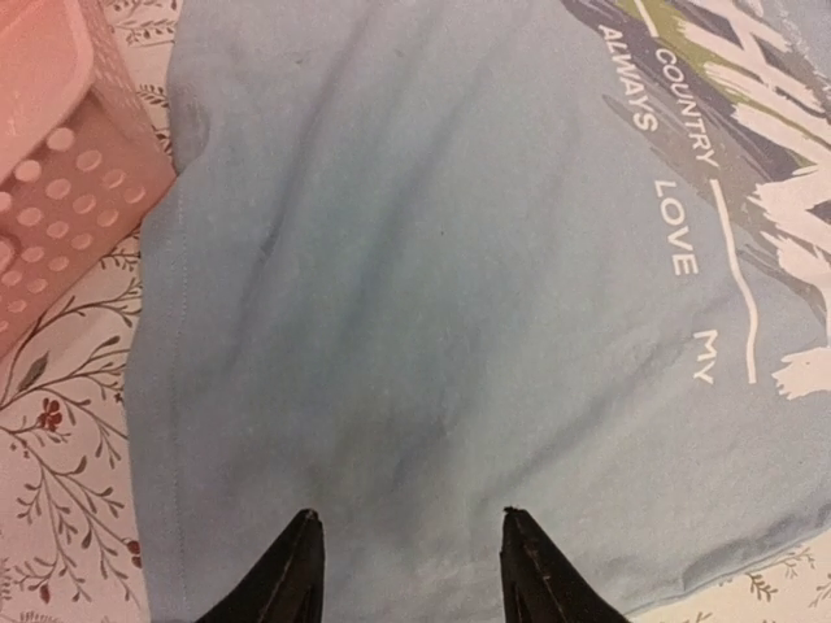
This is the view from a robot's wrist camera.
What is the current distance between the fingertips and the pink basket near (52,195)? 5.8 inches
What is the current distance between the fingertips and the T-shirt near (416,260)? 3.8 inches
